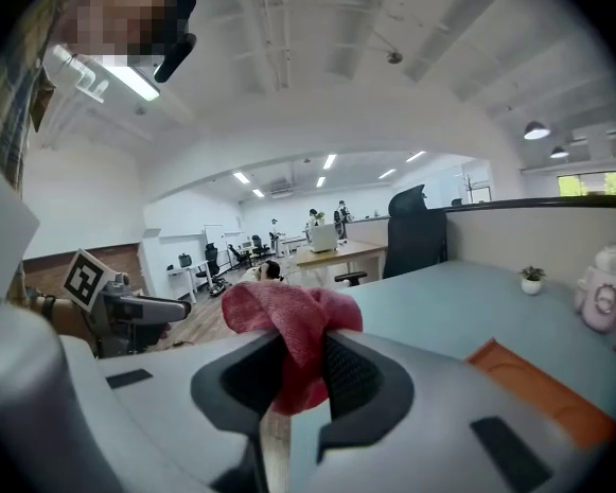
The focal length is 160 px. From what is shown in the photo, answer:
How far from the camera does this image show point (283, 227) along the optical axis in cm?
553.9

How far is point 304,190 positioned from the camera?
5.322m

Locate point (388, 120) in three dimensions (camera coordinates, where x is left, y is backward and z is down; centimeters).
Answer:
(-150.5, -235.0, -235.8)

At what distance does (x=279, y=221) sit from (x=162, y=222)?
3546 mm

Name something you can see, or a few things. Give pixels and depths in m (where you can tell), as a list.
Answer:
- box (539, 390)
- cloth (289, 327): 0.086 m

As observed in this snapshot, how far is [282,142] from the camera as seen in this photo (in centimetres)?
227.0

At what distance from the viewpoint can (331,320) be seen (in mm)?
100

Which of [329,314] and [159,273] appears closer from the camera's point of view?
[329,314]

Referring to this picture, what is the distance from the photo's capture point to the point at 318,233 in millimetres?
1562

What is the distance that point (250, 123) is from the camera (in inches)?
83.14

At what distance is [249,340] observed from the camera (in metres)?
0.074

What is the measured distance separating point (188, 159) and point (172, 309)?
10.118 feet

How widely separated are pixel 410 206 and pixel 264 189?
5.209 metres

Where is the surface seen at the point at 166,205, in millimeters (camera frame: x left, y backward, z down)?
(3109, -2788, -927)

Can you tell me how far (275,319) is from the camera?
0.091m

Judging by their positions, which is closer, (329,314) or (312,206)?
(329,314)

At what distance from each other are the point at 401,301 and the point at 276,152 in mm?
2616

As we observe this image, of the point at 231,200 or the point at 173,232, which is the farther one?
the point at 231,200
